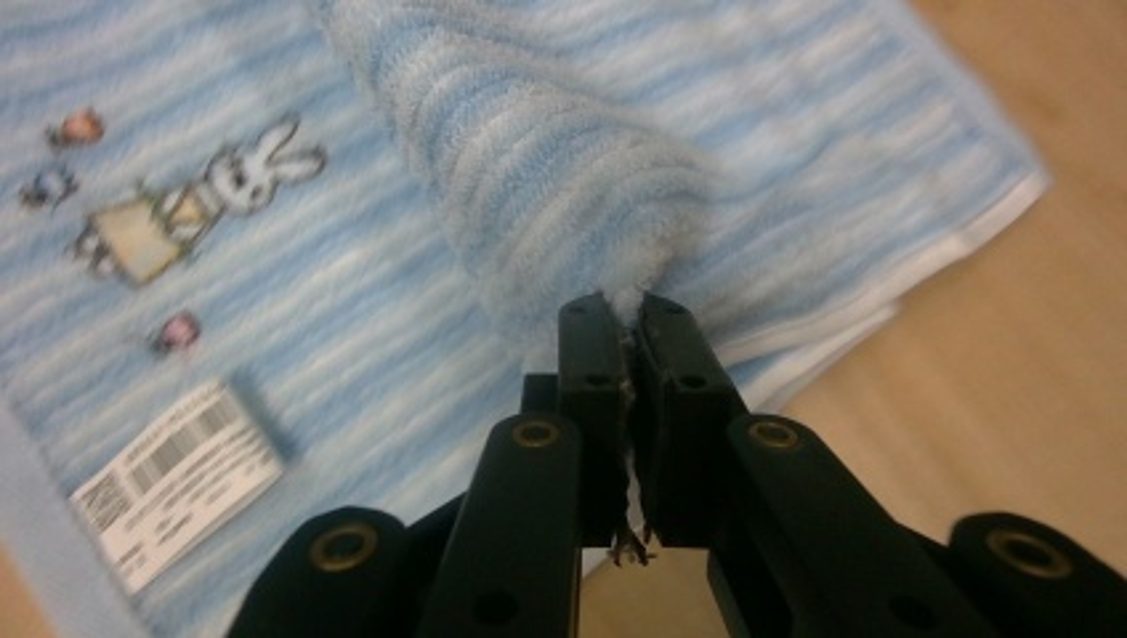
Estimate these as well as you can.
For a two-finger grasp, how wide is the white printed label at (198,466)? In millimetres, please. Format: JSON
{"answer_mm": 27}
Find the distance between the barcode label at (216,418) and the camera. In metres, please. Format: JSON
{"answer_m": 0.135}
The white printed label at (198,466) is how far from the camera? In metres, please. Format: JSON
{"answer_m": 0.132}
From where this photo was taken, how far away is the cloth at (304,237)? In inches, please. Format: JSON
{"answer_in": 5.8}
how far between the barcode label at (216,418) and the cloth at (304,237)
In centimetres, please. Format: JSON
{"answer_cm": 4.9}
